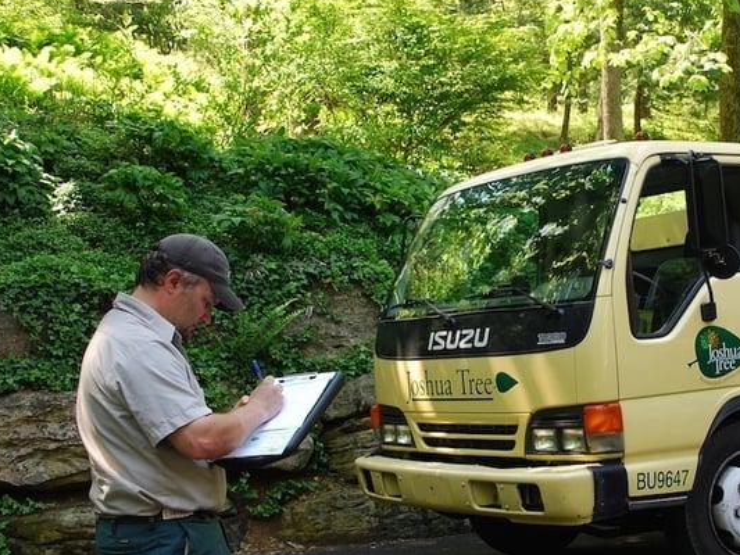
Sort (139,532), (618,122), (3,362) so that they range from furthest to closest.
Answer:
(618,122), (3,362), (139,532)

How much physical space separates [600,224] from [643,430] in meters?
1.13

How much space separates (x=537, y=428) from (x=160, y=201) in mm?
5634

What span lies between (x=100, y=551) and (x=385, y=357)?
10.9 feet

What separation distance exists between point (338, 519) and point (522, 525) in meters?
1.51

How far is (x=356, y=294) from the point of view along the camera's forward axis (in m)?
9.41

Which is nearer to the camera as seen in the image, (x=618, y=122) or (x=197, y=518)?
(x=197, y=518)

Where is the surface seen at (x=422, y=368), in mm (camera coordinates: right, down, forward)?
(305, 527, 5989)

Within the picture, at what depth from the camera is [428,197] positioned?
11580 millimetres

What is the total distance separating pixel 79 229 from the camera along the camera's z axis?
32.0ft

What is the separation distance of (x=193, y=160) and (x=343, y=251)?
2.38 meters

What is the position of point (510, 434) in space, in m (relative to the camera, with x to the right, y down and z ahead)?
(0.75, 0.84, 5.55)

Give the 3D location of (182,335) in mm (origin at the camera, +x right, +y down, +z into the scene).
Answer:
(-599, 184, 3279)

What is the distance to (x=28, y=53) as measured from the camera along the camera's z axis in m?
15.0

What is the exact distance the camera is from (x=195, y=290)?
321 cm

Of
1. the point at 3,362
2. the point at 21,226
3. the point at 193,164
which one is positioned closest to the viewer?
the point at 3,362

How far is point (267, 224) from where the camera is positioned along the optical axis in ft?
31.2

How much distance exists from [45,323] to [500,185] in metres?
3.76

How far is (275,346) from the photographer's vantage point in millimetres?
8555

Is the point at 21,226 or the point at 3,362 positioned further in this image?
the point at 21,226

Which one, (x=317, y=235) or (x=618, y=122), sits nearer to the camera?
(x=317, y=235)

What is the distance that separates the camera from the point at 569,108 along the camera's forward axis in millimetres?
27880

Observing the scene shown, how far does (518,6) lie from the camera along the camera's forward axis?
1209 inches
